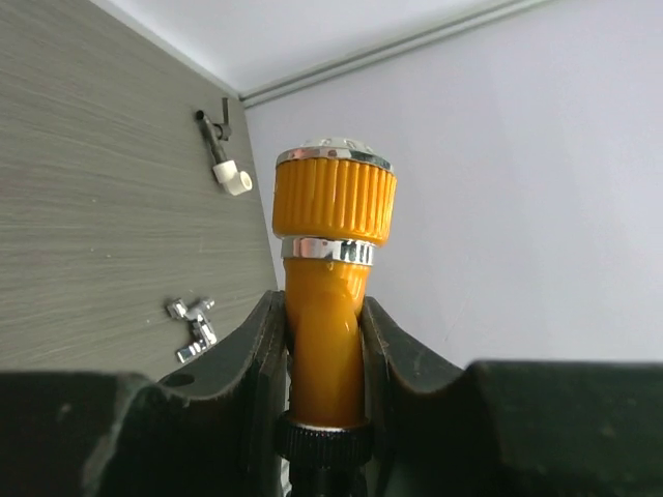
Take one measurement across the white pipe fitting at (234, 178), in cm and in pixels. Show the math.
Physical size ≈ 6.0 cm
Opposite edges: (220, 163), (244, 190)
Size in pixels = √((244 − 220)² + (190 − 163)²) = 36 px
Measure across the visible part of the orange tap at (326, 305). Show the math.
Physical size ≈ 7.9 cm
Opposite edges: (317, 424), (339, 138)
Size in pixels = √((339 − 317)² + (424 − 138)²) = 287 px
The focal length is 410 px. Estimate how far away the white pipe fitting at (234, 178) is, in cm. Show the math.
Depth = focal length × physical size ÷ size in pixels = 410 × 6.0 ÷ 36 = 68.3 cm
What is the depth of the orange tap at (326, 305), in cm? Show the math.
Depth = focal length × physical size ÷ size in pixels = 410 × 7.9 ÷ 287 = 11.3 cm
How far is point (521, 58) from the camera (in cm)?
75.7
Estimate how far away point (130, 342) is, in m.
0.456
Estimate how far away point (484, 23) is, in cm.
77.3
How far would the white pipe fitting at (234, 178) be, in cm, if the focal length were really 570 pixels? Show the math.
Depth = focal length × physical size ÷ size in pixels = 570 × 6.0 ÷ 36 = 95.0 cm
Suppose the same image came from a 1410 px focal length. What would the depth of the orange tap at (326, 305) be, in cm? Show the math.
Depth = focal length × physical size ÷ size in pixels = 1410 × 7.9 ÷ 287 = 38.8 cm
